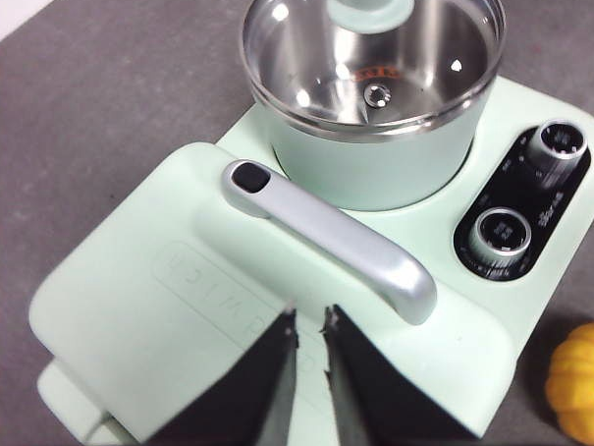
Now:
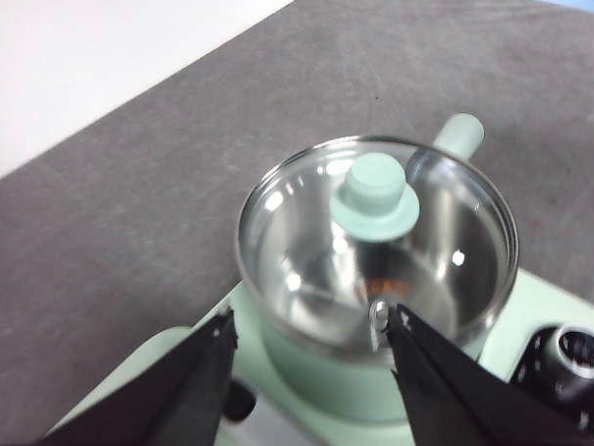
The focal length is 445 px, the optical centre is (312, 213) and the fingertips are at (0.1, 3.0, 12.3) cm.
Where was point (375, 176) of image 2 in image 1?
out of view
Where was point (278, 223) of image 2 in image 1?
[282, 37]
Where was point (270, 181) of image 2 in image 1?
out of view
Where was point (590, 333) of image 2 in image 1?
[571, 124]
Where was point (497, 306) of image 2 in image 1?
[478, 87]
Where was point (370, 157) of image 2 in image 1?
out of view
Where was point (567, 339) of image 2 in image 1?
[550, 131]
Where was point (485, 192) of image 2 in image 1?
out of view
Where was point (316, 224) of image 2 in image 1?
[319, 51]
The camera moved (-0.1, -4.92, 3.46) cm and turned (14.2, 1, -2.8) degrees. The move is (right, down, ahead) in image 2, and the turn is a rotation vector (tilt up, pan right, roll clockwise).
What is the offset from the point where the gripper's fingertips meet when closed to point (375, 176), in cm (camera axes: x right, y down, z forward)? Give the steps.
In image 1: out of view, so can't triangulate
Depth ≈ 22.7 cm
Right of the camera = (x − centre x) × depth / focal length = (375 − 312) × 22.7 / 445 = 3.2 cm
Down from the camera = (y − centre y) × depth / focal length = (176 − 213) × 22.7 / 445 = -1.9 cm
Offset = (right, down, depth) − fingertips = (3.2, -1.9, 22.7) − (0.1, 3.0, 12.3) = (3.1, -4.9, 10.4) cm
Would closing now pinch that exact spot? no
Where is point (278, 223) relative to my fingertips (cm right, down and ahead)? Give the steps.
In image 1: (282, 37)
Lens distortion: small
Corrected for the turn = (282, 37) rotated by (-14.2, -1, 2.8) degrees = (282, 154)
Parallax in y = 154 − 223 = -69 px
Pixels from centre = 154 − 213 = -59 px
Depth = (focal length × move down − pixels from centre × move ahead) / parallax = (445 × (-4.92) − (-59) × 3.46) / (-69) = (-2189.4 − (-204.14)) / (-69) = -1985.26 / (-69) = 28.8 cm
Right of the camera = (x − centre x) × depth / focal length = (278 − 312) × 28.8 / 445 = -2.2 cm
Down from the camera = (y − centre y) × depth / focal length = (223 − 213) × 28.8 / 445 = 0.6 cm
Offset = (right, down, depth) − fingertips = (-2.2, 0.6, 28.8) − (0.1, 3.0, 12.3) = (-2.3, -2.4, 16.5) cm
Would closing now pinch that exact spot? no
